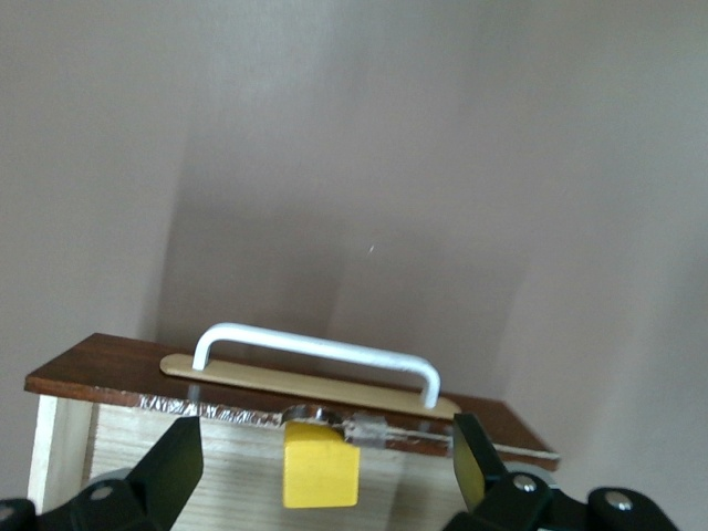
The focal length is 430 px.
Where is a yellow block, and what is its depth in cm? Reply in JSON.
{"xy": [321, 465], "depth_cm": 27.0}
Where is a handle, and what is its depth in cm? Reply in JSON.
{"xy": [247, 334], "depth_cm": 27.5}
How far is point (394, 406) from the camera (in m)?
0.285
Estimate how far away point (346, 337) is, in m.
0.438
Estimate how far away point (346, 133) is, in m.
0.396
